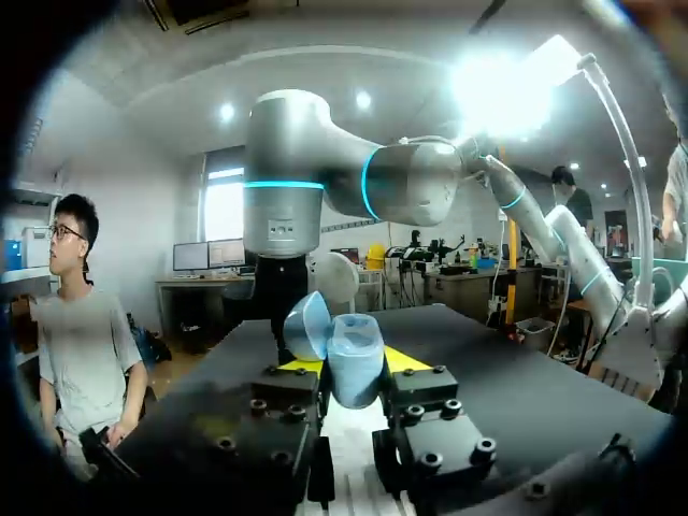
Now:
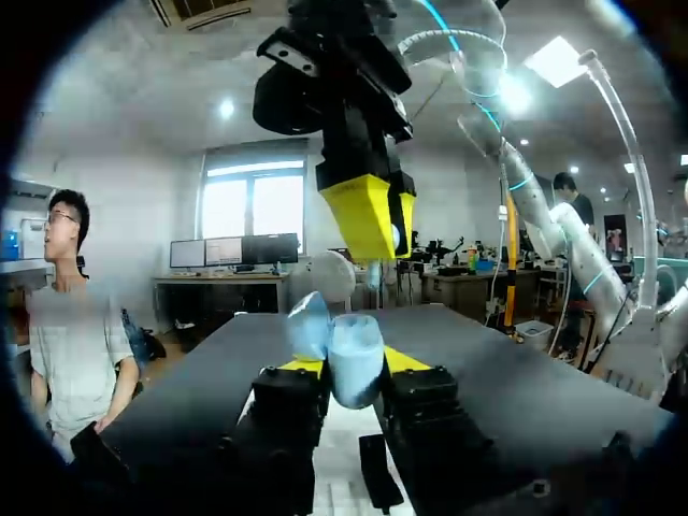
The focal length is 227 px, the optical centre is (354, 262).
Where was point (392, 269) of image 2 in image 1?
[395, 268]
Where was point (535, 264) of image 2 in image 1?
[536, 262]
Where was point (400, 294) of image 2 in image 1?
[403, 293]
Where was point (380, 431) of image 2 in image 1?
[387, 427]
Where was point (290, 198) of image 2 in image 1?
hidden
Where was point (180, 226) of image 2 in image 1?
[182, 229]
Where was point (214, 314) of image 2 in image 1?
[219, 317]
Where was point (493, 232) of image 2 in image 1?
[494, 232]
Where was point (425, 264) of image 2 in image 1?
[427, 264]
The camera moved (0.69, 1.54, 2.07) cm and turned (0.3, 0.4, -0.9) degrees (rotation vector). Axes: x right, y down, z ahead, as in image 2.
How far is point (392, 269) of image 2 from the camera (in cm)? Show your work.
Match in image 1: (395, 268)
Lens distortion: small
Corrected for the turn = (395, 268) rotated by (-0.3, -0.4, 0.9) degrees = (393, 270)
Shift in x = 393 - 392 = 1 px, too small to triangulate
Estimated depth ≈ 256.0 cm
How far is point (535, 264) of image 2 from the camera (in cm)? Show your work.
Match in image 1: (536, 262)
Lens distortion: too large to triangulate
Estimated depth ≈ 165.9 cm
